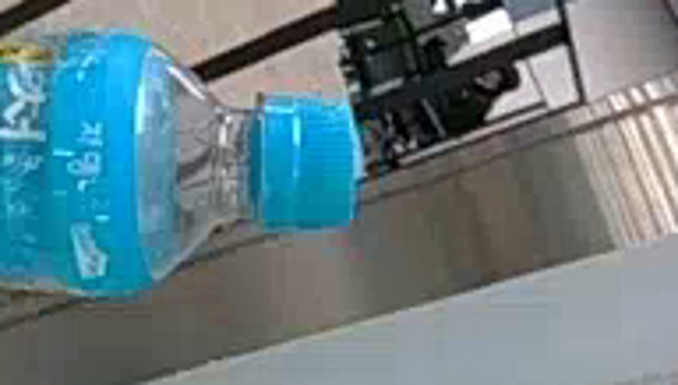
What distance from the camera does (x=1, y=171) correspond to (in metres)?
0.143

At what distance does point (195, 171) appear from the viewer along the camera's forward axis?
16.4 centimetres

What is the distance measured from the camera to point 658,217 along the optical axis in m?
0.739

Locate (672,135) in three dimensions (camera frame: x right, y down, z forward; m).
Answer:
(0.307, -0.054, 0.761)

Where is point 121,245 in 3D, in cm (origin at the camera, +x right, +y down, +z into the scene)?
(-4.3, 1.0, 14.7)

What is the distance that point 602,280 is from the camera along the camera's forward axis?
246 mm

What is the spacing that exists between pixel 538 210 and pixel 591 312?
0.546 meters

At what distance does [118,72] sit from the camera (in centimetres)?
15.2

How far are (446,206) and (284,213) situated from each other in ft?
2.098

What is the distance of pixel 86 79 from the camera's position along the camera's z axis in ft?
0.489

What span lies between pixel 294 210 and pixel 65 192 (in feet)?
0.176

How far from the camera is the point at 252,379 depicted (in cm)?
27.4

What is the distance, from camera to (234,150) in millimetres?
172

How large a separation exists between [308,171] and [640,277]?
12.0cm

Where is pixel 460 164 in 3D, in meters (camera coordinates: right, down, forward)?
(0.122, -0.030, 0.815)

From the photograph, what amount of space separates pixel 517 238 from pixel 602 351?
0.539 meters

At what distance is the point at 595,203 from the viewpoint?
76.3cm
